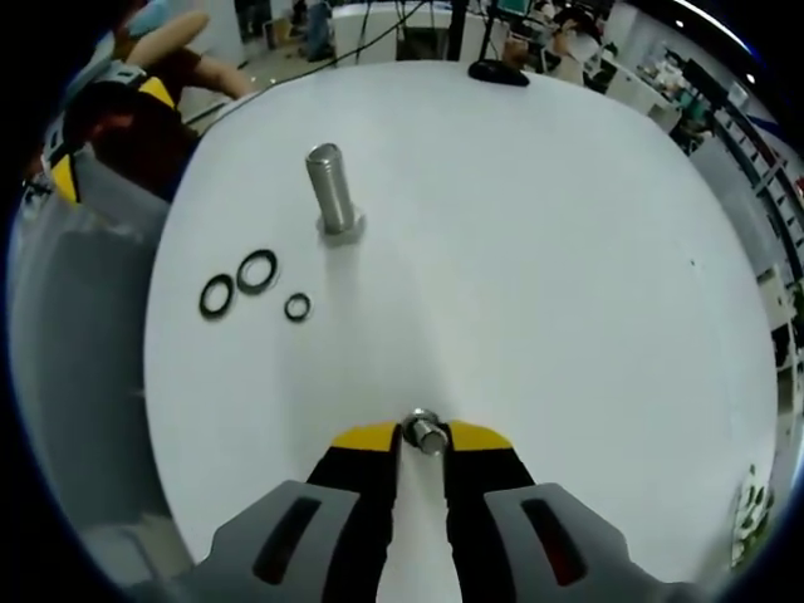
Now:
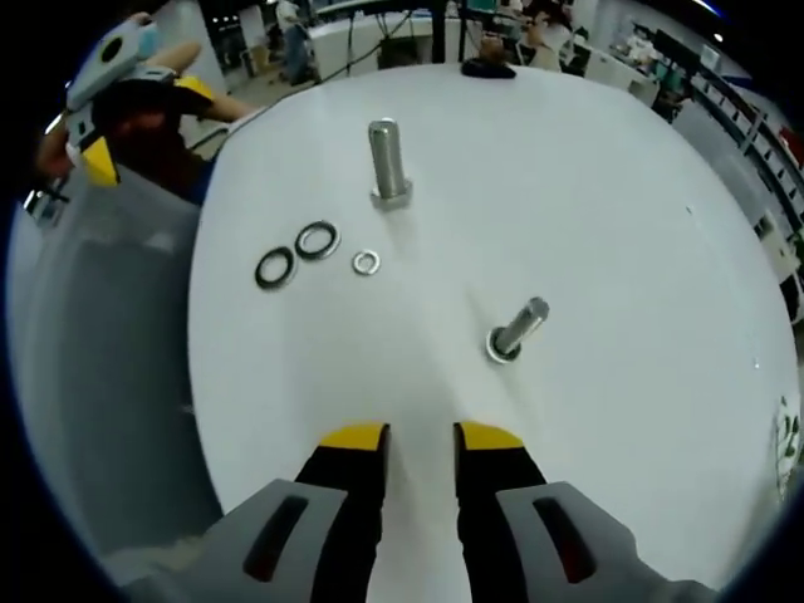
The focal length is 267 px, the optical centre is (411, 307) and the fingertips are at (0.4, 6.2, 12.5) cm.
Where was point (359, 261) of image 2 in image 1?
[292, 306]
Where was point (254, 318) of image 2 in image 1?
[196, 346]
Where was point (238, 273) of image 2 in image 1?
[187, 294]
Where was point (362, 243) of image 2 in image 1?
[299, 282]
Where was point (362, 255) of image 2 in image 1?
[296, 299]
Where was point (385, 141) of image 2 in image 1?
[326, 173]
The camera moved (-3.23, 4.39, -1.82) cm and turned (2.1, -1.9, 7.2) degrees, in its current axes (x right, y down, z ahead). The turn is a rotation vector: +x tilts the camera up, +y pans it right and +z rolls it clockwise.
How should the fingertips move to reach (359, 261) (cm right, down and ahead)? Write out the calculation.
In image 1: (292, 306)
Lens distortion: small
Corrected for the turn = (292, 306) rotated by (-2.1, 1.9, -7.2) degrees = (304, 330)
Disparity in y = 330 - 261 = 69 px
Pixels from centre = 330 - 307 = 23 px
Depth = (focal length · move down - pixels from centre · move ahead) / disparity = (267 · 4.39 - 23 · (-1.82)) / 69 = (1172.13 - (-41.86)) / 69 = 1213.99 / 69 = 17.6 cm
Right of the camera = (x - centre x) · depth / focal length = (359 - 411) · 17.6 / 267 = -3.4 cm
Down from the camera = (y - centre y) · depth / focal length = (261 - 307) · 17.6 / 267 = -3.0 cm
From the fingertips = (right, down, depth) - fingertips = (-3.4, -3.0, 17.6) - (0.4, 6.2, 12.5) = (-3.8, -9.2, 5.1) cm
Would closing now pinch that exact spot? no
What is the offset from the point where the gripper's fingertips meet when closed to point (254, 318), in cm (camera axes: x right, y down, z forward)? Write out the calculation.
In image 1: (196, 346)
Lens distortion: too large to triangulate
Estimated depth ≈ 16.1 cm
Right of the camera ≈ -10.8 cm
Down from the camera ≈ 0.8 cm
From the fingertips = (right, down, depth) - fingertips = (-10.8, 0.8, 16.1) - (0.4, 6.2, 12.5) = (-11.2, -5.4, 3.6) cm
Would closing now pinch that exact spot? no
